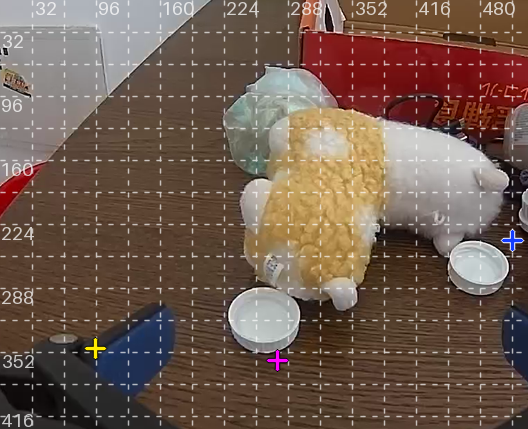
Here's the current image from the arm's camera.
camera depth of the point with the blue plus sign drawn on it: 10 inches
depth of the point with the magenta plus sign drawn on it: 8 inches
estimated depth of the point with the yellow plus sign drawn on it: 4 inches
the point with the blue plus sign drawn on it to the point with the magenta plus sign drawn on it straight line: 6 inches
